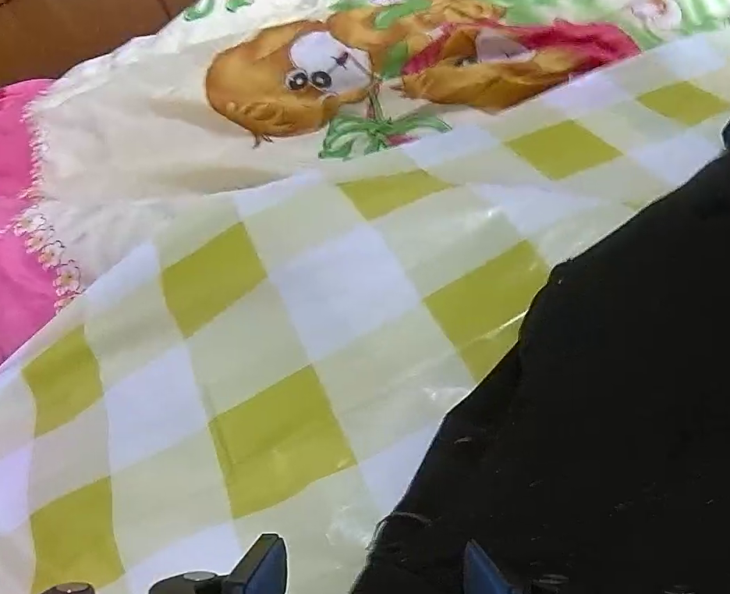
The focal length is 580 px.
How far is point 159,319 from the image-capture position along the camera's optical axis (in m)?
0.30

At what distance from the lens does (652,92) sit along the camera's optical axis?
0.35 metres

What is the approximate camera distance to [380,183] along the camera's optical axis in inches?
12.34

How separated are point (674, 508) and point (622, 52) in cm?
37.3

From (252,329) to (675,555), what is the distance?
0.673 ft

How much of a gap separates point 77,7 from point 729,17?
6.038 ft

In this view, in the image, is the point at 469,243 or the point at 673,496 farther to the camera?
the point at 469,243

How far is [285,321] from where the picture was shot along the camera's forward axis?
267 millimetres

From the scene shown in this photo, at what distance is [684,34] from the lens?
39.1cm

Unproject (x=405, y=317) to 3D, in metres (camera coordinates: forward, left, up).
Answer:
(0.249, -0.017, -0.009)

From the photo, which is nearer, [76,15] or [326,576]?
[326,576]

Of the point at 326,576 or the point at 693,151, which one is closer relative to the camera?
the point at 326,576

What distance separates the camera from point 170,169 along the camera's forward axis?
484 millimetres

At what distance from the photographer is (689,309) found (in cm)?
18.2

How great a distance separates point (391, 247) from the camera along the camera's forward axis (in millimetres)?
273

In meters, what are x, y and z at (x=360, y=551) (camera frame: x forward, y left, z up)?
(0.186, 0.002, -0.087)

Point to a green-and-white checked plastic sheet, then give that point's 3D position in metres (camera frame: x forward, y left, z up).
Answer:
[211,357], at (0.271, 0.073, -0.027)

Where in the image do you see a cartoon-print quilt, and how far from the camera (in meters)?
(368,67), 0.455 meters

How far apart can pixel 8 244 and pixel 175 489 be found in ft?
0.96
